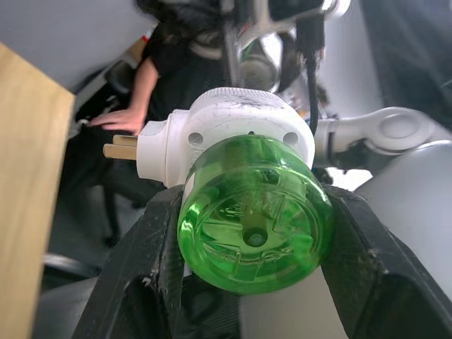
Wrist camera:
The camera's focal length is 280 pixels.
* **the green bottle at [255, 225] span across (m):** 0.04
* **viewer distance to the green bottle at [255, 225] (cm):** 8
